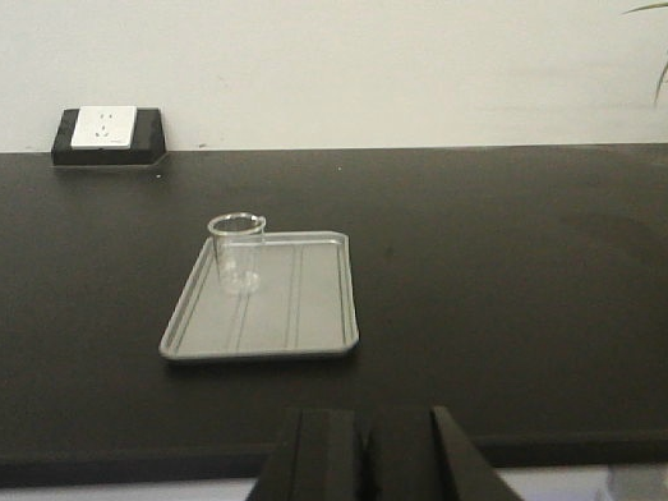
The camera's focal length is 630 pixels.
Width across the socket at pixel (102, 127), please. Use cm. Roughly 8.8 cm
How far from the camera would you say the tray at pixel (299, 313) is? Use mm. Roughly 526 mm
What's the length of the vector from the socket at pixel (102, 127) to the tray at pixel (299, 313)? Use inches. Roughly 24.7 in
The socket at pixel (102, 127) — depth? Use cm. Roughly 97.7 cm
